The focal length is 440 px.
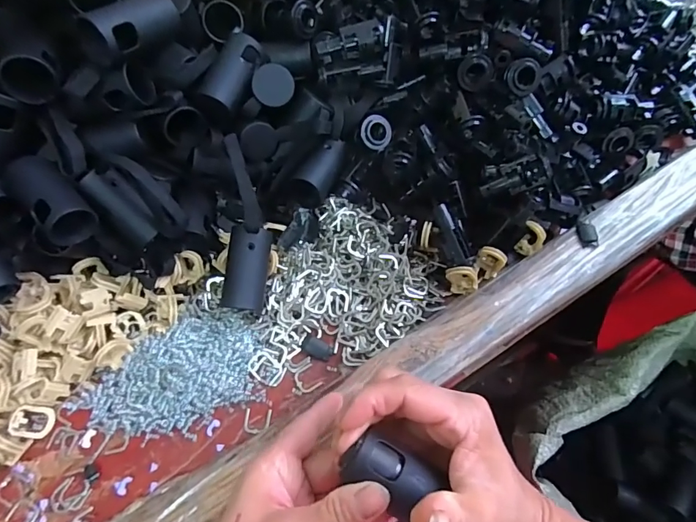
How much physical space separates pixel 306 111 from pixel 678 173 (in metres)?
0.32

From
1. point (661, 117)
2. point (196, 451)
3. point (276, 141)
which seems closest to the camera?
point (196, 451)

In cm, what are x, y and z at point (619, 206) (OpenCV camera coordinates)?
(22.7, -4.6, 36.0)

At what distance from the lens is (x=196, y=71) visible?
1.044 feet

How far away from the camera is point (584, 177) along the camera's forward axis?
368 mm

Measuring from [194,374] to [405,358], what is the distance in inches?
6.01

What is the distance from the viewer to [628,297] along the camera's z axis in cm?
74.1

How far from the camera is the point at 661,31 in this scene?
0.39 metres

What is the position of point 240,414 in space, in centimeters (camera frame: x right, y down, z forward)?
(-7.7, 11.1, 31.7)

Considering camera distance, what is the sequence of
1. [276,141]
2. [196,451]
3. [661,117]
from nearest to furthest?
[196,451] → [276,141] → [661,117]

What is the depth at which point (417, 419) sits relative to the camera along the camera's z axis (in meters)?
0.21

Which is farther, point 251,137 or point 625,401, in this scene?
point 625,401

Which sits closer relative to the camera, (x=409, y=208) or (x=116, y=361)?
(x=116, y=361)

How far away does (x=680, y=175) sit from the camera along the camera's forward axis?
36.6 cm

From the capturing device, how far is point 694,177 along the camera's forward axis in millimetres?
366

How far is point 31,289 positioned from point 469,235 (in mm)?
339

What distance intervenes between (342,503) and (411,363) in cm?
12.4

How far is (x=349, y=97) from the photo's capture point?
1.203ft

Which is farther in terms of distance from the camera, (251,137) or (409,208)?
(409,208)

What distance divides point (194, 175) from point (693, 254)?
1.777ft

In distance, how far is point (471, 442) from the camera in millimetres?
207

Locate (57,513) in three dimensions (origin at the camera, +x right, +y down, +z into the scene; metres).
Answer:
(-0.193, 0.168, 0.295)

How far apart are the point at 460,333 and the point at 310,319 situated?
0.12 metres
